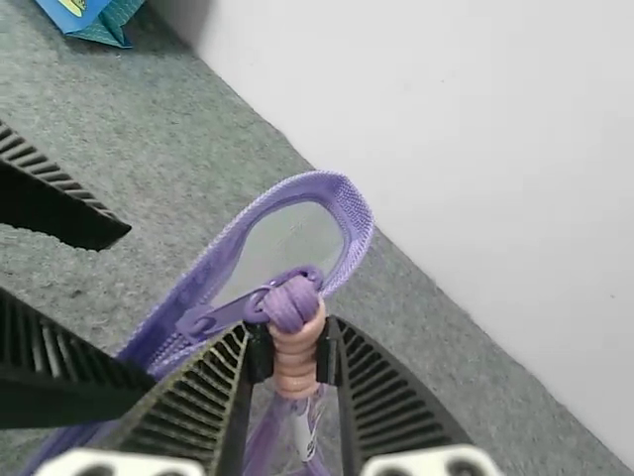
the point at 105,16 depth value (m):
0.505
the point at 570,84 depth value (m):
0.387
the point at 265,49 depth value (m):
0.553
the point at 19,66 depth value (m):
0.449
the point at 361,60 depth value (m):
0.487
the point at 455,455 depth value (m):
0.074
